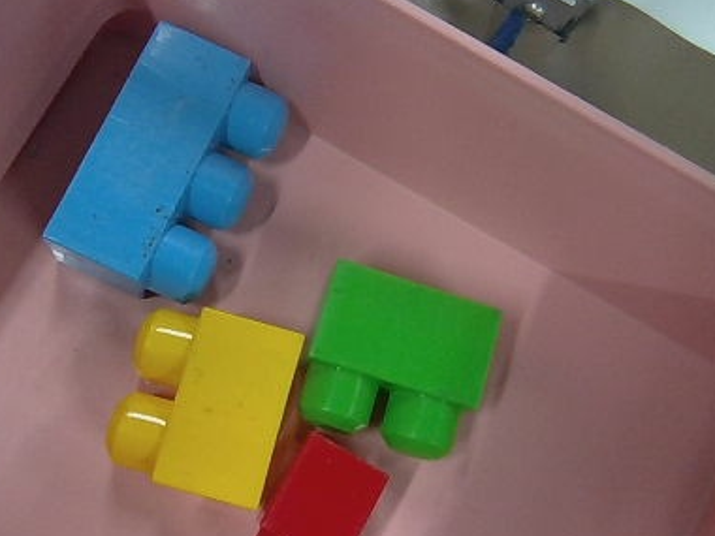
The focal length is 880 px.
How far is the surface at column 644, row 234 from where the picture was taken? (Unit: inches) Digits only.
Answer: 12.2
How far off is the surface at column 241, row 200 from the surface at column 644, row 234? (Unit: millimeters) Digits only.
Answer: 142
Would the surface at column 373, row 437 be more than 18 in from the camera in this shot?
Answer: No
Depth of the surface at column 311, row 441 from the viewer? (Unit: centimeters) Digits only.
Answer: 29.9
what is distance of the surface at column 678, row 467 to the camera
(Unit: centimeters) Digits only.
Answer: 35.2
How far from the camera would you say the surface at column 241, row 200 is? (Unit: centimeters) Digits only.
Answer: 32.4
